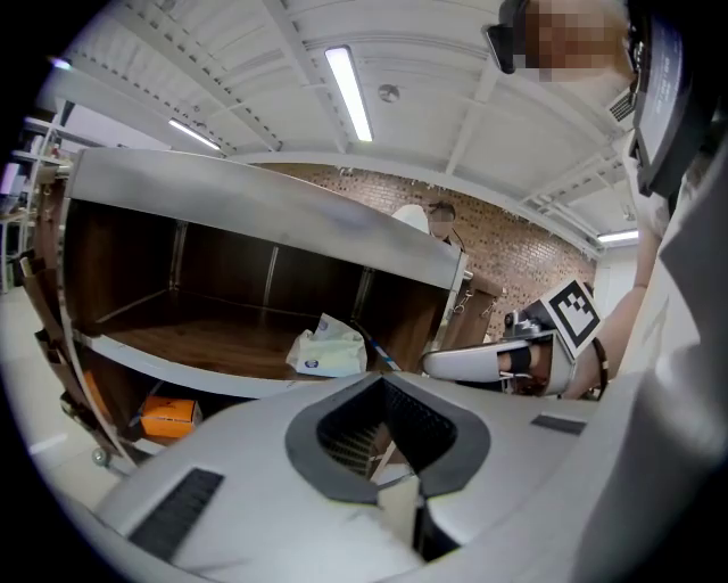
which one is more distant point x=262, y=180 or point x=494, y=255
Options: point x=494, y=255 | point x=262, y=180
point x=494, y=255
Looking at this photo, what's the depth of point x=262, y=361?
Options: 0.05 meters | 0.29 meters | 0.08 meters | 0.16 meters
0.29 meters
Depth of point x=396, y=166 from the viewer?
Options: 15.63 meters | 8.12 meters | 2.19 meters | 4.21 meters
2.19 meters
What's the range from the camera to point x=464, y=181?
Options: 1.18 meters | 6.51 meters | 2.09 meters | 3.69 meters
2.09 meters
